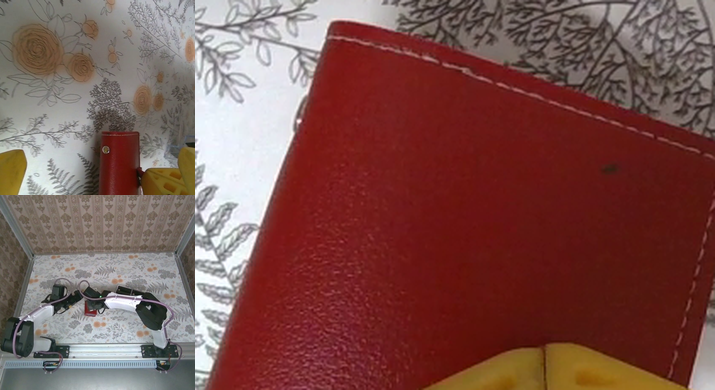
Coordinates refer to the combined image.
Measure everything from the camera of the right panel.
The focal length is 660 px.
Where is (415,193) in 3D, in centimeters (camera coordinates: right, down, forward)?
(-0.6, 0.0, 10.3)

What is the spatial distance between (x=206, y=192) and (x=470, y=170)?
74 mm

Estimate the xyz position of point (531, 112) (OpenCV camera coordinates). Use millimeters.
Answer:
(12, -13, 101)

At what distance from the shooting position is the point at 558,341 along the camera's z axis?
0.10m

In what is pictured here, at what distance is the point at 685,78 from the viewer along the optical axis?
120 millimetres

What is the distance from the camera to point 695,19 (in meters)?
0.12

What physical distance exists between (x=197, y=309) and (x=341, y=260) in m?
0.06

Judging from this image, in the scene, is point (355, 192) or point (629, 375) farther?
point (355, 192)

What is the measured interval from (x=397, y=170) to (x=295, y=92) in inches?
1.93

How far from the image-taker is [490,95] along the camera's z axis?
0.333 feet

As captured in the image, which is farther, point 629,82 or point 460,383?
point 629,82

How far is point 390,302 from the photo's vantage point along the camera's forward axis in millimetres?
104

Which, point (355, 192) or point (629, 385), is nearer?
point (629, 385)

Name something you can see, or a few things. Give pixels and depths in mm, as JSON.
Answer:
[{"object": "card holder", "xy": [480, 229], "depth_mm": 103}]

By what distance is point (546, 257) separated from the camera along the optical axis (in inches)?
4.04

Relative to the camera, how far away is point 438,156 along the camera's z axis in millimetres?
102

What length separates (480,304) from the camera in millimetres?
103
